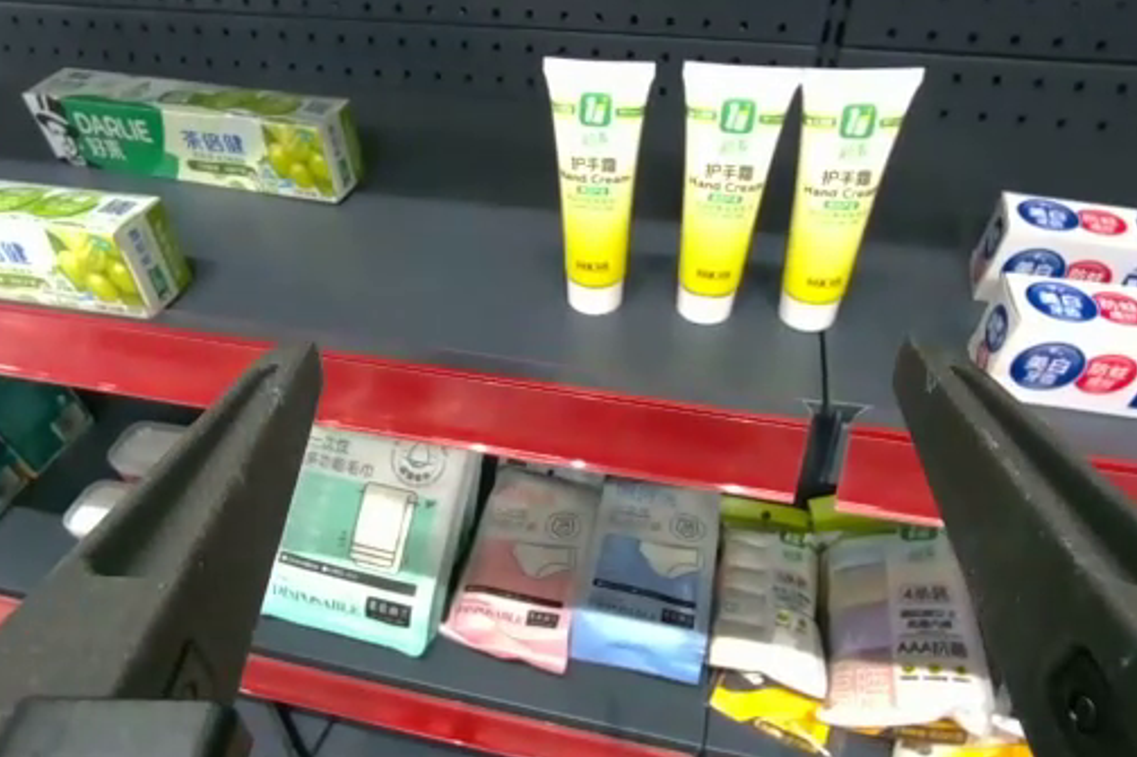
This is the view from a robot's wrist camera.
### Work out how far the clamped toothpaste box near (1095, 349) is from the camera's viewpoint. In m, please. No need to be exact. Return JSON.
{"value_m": 0.29}

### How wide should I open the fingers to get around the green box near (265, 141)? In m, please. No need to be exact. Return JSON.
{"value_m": 0.06}

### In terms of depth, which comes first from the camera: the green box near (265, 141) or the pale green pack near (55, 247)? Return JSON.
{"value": "pale green pack"}

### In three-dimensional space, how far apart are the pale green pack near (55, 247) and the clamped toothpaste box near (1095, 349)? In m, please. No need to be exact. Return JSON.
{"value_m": 0.47}

